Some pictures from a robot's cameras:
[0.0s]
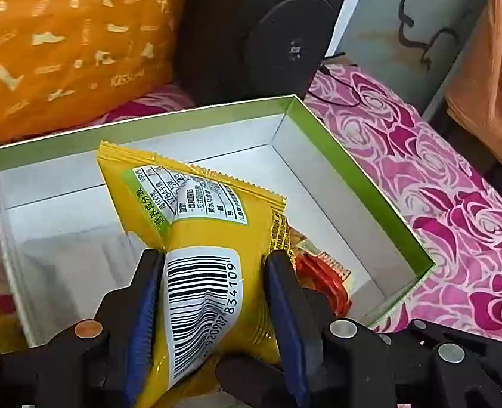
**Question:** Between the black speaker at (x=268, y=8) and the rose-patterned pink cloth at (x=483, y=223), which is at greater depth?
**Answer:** The rose-patterned pink cloth

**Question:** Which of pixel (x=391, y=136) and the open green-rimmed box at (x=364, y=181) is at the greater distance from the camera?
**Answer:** Pixel (x=391, y=136)

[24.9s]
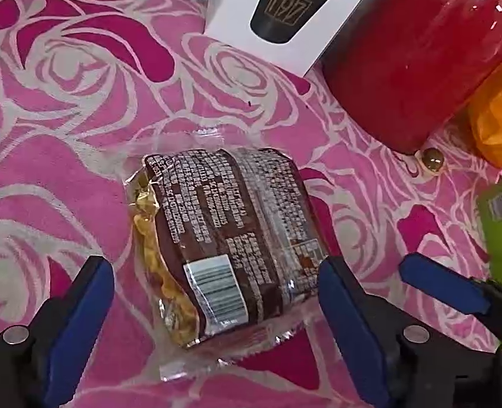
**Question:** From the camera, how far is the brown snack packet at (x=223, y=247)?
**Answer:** Approximately 0.149 m

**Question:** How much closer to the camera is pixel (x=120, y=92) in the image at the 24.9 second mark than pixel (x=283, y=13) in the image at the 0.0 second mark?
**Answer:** 0.095 m

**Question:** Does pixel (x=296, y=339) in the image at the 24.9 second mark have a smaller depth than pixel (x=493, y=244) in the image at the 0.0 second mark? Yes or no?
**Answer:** Yes

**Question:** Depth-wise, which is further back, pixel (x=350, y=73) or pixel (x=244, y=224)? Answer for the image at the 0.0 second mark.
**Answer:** Pixel (x=350, y=73)

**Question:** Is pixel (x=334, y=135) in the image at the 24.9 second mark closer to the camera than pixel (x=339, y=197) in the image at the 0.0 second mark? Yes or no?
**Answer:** Yes

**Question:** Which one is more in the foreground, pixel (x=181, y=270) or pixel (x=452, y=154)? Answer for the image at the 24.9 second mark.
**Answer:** Pixel (x=181, y=270)

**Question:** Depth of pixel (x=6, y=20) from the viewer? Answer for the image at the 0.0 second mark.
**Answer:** Approximately 0.192 m

